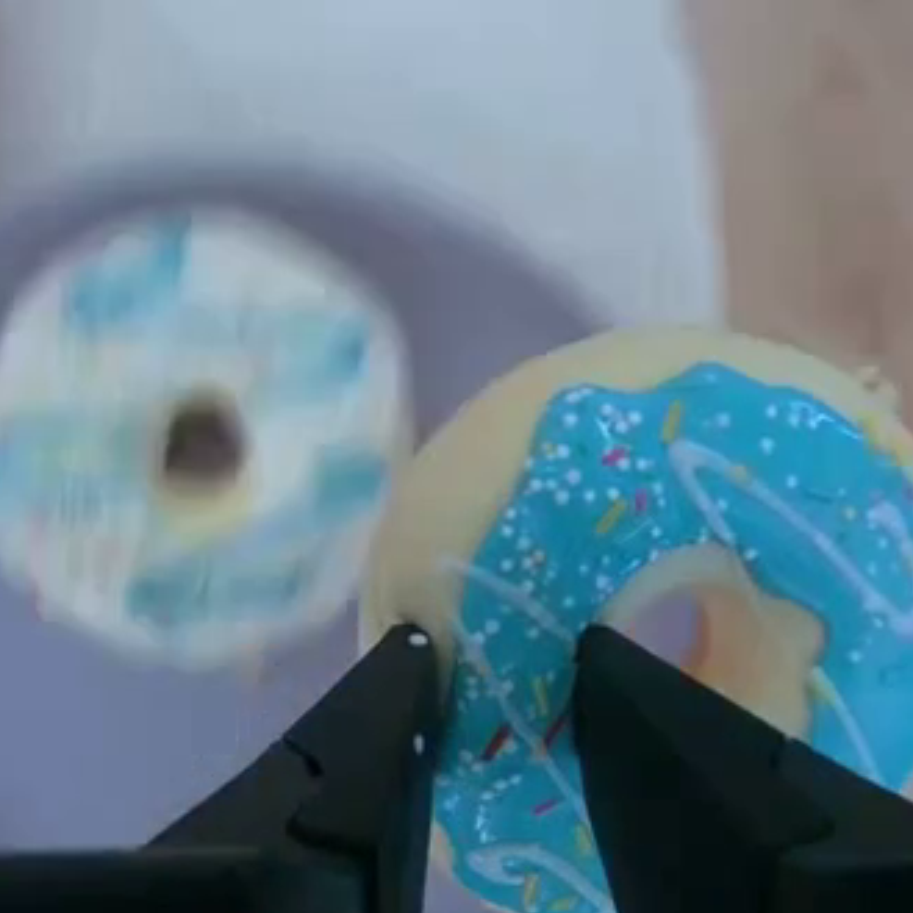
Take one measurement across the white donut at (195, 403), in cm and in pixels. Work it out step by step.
True span ~ 8.1 cm
Edge pixels: (112, 644), (262, 223)
Apparent span = sqrt((262 - 112)**2 + (644 - 223)**2) = 447 px
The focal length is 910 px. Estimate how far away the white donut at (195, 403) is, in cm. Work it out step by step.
Depth = focal length * true span / apparent span = 910 * 8.1 / 447 = 16.5 cm
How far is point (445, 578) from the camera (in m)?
0.101
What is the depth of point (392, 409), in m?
0.167
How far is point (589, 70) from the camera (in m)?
0.191
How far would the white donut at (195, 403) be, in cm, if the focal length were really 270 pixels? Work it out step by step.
Depth = focal length * true span / apparent span = 270 * 8.1 / 447 = 4.9 cm
